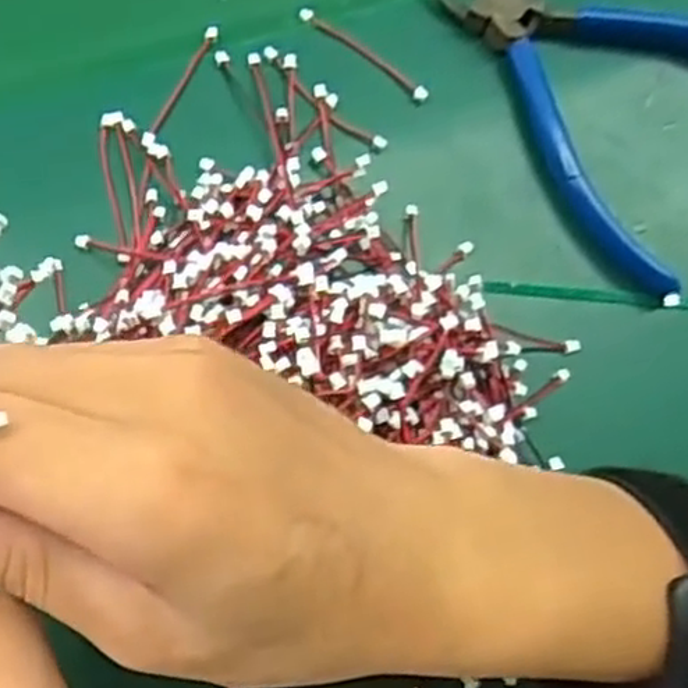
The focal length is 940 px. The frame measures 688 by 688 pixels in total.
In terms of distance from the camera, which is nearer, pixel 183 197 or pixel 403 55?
pixel 183 197

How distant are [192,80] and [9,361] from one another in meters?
0.20

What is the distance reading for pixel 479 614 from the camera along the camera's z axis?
0.20 meters

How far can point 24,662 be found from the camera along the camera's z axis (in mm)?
189

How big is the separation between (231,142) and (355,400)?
124 mm

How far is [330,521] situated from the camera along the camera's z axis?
0.19m

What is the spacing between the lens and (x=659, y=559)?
8.87 inches

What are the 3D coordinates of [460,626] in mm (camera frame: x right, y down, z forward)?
(25, 61, 202)

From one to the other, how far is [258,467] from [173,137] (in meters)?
0.21

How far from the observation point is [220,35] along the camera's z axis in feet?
1.24

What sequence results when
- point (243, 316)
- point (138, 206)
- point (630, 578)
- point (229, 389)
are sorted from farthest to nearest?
point (138, 206) → point (243, 316) → point (630, 578) → point (229, 389)

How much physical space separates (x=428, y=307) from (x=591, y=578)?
0.13 meters

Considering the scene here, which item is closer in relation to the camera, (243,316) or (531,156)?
(243,316)

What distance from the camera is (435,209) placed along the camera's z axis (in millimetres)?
371

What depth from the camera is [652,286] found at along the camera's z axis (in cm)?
37.2

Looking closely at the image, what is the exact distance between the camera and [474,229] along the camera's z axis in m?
0.37

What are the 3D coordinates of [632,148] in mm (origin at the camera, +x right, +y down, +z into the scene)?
(107, -71, 393)

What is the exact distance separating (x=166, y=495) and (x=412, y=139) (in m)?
0.24

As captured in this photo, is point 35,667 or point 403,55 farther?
point 403,55

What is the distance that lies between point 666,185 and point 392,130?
10.7 centimetres

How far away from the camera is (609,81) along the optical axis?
1.309 ft

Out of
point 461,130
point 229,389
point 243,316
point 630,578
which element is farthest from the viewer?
point 461,130

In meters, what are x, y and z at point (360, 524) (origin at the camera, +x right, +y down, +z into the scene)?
(0.003, 0.037, 0.193)
